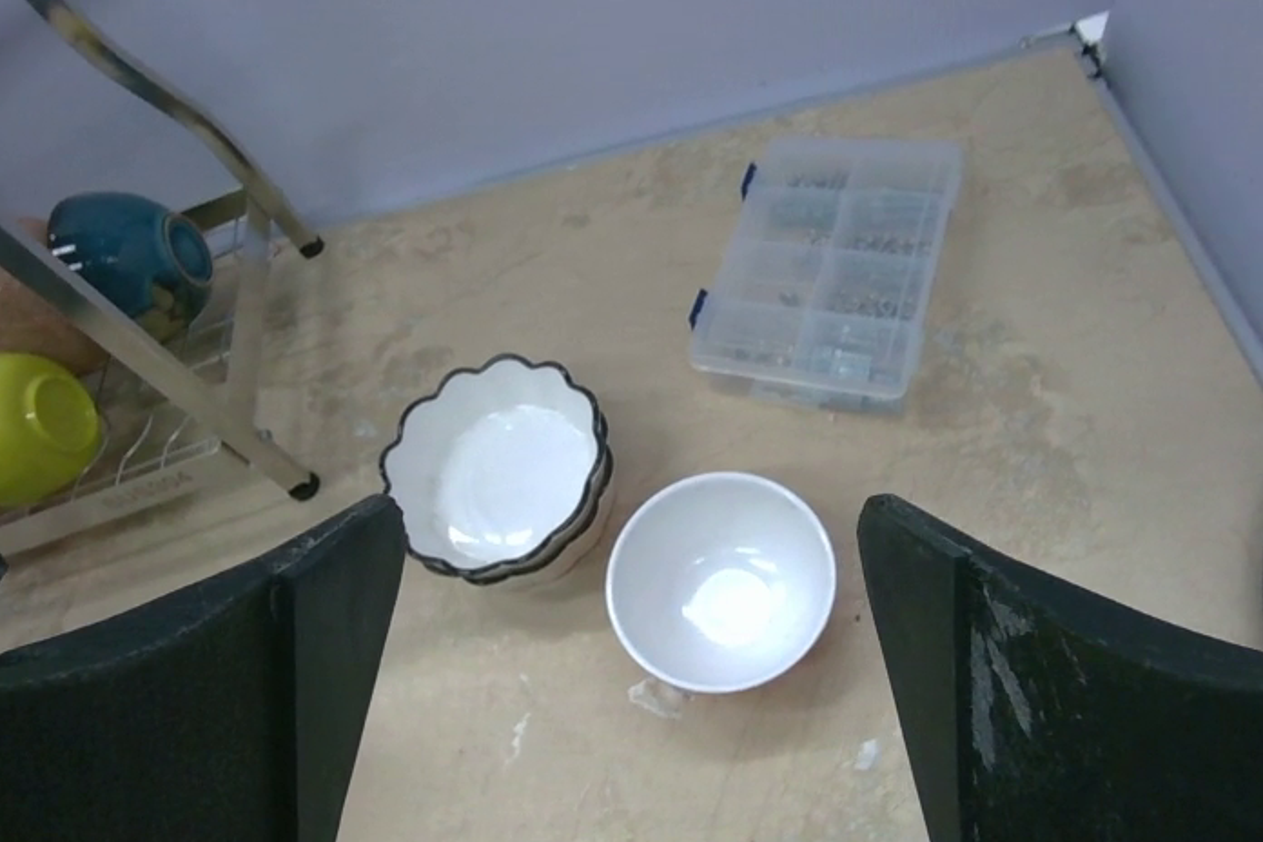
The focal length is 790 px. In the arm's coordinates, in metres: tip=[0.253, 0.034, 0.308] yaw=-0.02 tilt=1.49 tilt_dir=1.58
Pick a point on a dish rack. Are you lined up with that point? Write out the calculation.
Dish rack: at (173, 389)
Where the gripper would land if lowered vertically: (803, 781)
Offset right in the image ≈ -0.332 m
Offset up in the image ≈ 0.207 m
Image right, in the arm's axes = (cos(yaw), sin(yaw)) = (cos(-0.02), sin(-0.02)) = (1.000, -0.020)
Image up, in the arm's axes = (-sin(yaw), cos(yaw)) = (0.020, 1.000)
Move = offset right · image right + offset up · image up = -0.332 · (1.000, -0.020) + 0.207 · (0.020, 1.000) = (-0.328, 0.214) m
Goal = tip + move = (0.253, 0.034) + (-0.328, 0.214) = (-0.075, 0.248) m
Distance to move = √((-0.328)² + 0.214²) = 0.392 m
Lined up (within 0.02 m)? 0.392 ≥ 0.02, so no
